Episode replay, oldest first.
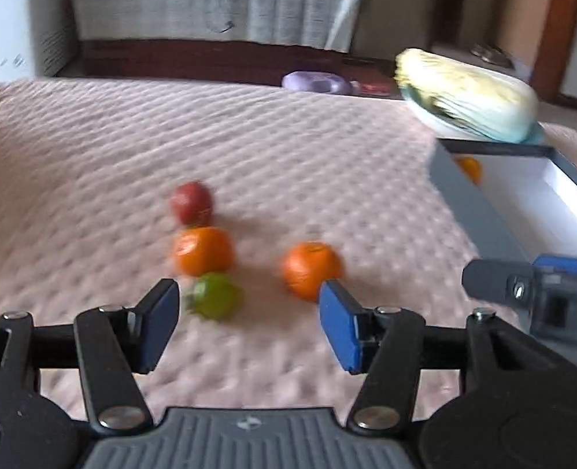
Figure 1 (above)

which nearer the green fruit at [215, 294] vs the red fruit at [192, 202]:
green fruit
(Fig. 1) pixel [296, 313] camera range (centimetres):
27.0
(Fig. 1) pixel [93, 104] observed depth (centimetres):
46.2
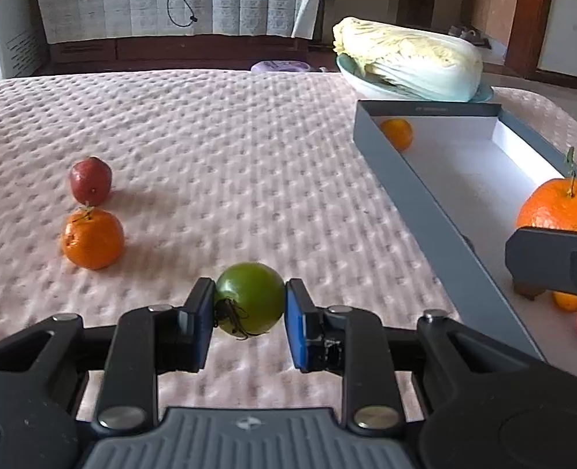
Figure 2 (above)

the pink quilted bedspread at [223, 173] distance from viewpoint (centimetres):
34.5
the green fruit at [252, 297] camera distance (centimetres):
14.5
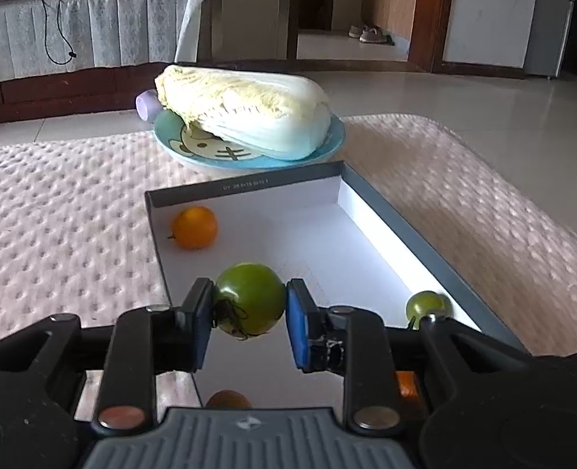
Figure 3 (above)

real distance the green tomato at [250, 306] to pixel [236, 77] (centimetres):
33.6
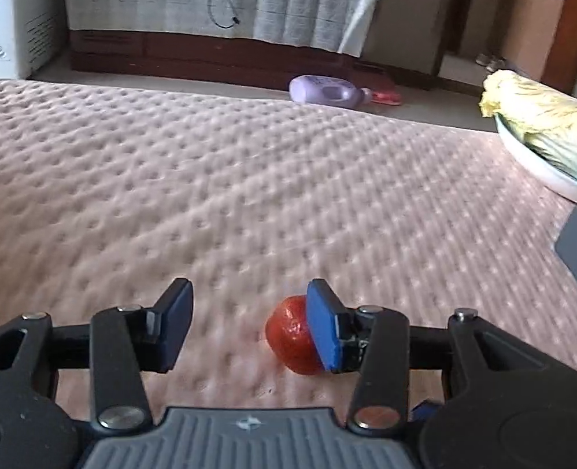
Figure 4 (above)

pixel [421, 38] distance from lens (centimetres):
192.1
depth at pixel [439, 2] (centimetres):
179.7
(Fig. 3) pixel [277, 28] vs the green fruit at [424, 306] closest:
green fruit at [424, 306]
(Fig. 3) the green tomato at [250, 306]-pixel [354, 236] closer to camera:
green tomato at [250, 306]
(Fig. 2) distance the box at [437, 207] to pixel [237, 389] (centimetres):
15.7
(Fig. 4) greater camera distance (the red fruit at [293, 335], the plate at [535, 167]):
plate
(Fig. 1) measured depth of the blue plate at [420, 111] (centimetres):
48.8
